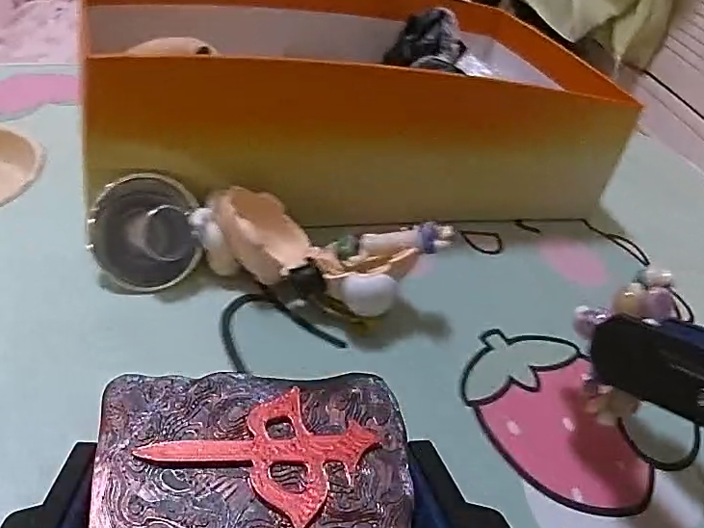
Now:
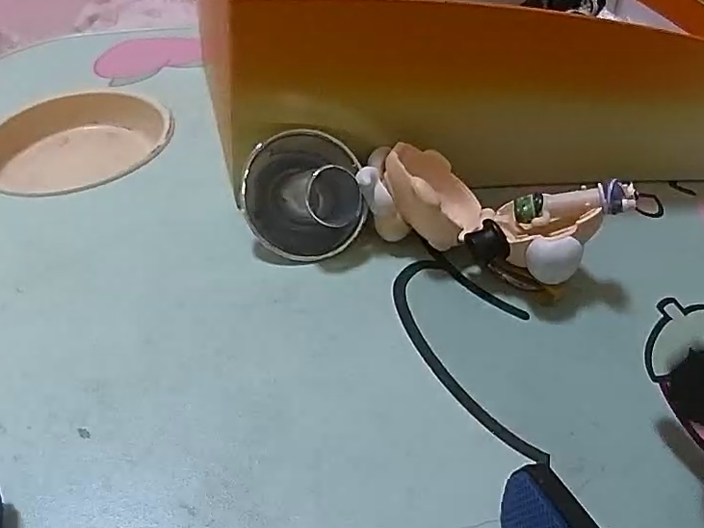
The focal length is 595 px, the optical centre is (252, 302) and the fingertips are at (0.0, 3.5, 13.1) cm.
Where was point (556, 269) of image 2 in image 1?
[369, 303]
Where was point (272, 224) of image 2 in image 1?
[117, 257]
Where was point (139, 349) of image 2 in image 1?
out of view
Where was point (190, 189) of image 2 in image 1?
[53, 221]
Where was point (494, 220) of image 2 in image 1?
[316, 257]
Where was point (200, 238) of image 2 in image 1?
[57, 267]
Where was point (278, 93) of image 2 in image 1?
[129, 141]
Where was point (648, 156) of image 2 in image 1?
[494, 197]
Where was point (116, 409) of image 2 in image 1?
out of view
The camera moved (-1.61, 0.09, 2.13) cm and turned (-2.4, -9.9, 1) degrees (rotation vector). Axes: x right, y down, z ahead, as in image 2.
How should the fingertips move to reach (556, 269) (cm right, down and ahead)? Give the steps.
In image 1: (369, 303)
Lens distortion: too large to triangulate
Depth ≈ 14.0 cm
Right of the camera ≈ 7.9 cm
Down from the camera ≈ -0.9 cm
Offset = (right, down, depth) - fingertips = (7.9, -0.9, 14.0) - (0.0, 3.5, 13.1) = (7.9, -4.4, 0.9) cm
Between the fingers? no
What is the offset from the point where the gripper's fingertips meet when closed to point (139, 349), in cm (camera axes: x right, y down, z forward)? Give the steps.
In image 1: out of view, so can't triangulate
Depth ≈ 14.3 cm
Right of the camera = (x - centre x) · depth / focal length = (139 - 252) · 14.3 / 595 = -2.7 cm
Down from the camera = (y - centre y) · depth / focal length = (349 - 302) · 14.3 / 595 = 1.1 cm
Offset = (right, down, depth) - fingertips = (-2.7, 1.1, 14.3) - (0.0, 3.5, 13.1) = (-2.7, -2.4, 1.2) cm
Between the fingers? no
